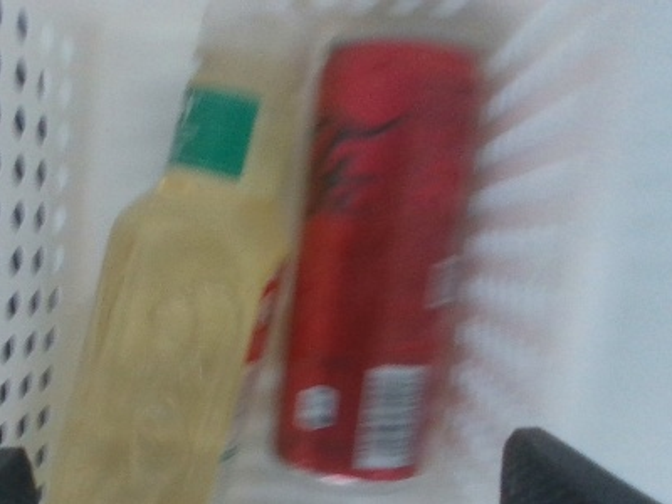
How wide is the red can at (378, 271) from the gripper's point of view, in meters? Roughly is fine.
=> 0.05 m
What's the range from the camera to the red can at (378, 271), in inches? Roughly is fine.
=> 10 in
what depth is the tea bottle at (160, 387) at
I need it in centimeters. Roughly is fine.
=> 23 cm
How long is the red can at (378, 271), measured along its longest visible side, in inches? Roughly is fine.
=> 6 in
